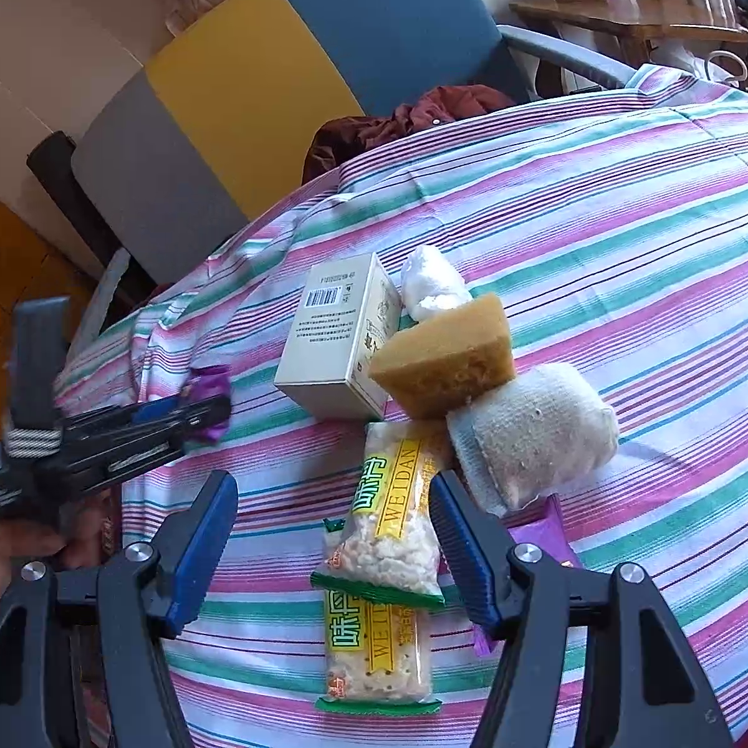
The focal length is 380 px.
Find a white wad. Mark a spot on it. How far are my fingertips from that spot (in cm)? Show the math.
Where the fingertips would meet: at (335, 478), depth ≈ 12.9 cm
White wad: at (430, 282), depth ≈ 22.6 cm
Forward = object depth − fingertip depth = 22.6 − 12.9 = 9.7 cm
Right of the fingertips ≈ 5.9 cm
Down from the fingertips ≈ -9.2 cm
Distance = √(forward² + right² + down²) = √(9.7² + 5.9² + (-9.2)²) = 14.6 cm
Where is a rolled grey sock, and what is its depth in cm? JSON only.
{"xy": [534, 429], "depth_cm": 14.5}
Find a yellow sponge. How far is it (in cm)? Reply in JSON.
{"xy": [446, 356], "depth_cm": 17.1}
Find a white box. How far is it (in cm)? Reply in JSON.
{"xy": [333, 337], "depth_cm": 22.0}
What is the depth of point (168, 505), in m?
0.291
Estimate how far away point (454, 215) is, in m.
0.294
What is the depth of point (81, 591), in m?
0.062
